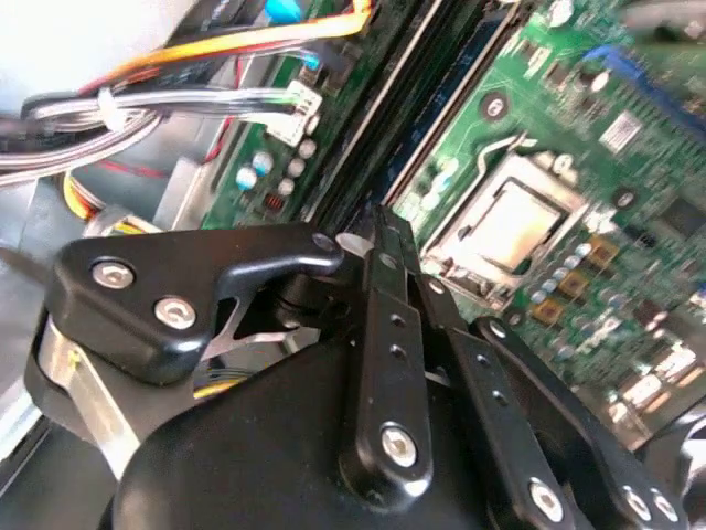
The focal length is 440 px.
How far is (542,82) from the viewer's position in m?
0.170

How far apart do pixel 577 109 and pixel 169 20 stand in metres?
0.168

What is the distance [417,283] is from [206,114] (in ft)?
0.262

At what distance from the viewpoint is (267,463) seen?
6.1cm

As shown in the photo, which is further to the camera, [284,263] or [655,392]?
[655,392]

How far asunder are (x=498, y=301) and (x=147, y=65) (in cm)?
17.7

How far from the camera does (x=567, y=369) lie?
0.784ft

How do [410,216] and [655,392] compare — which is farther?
[655,392]

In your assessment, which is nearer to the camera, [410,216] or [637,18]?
[637,18]

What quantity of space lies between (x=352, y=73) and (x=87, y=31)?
0.109m

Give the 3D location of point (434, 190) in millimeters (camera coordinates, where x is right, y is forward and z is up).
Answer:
(36, 190, 31)

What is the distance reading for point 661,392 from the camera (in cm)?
23.5

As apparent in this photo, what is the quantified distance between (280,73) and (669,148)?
0.163 metres

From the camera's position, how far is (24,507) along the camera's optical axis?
17.8cm

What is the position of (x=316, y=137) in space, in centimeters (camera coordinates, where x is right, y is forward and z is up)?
(-1.4, 17.1, 4.8)

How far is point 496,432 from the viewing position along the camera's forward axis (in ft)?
0.250

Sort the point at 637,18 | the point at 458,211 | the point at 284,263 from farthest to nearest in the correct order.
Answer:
1. the point at 458,211
2. the point at 637,18
3. the point at 284,263

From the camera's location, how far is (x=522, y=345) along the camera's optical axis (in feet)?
0.397

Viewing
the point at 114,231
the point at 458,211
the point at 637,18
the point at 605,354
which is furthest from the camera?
the point at 605,354

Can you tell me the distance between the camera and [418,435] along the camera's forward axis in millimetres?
69

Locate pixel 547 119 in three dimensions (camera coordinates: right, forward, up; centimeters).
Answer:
(8.0, 17.7, 5.8)

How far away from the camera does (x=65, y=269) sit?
70 millimetres

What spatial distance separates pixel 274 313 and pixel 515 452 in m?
0.066
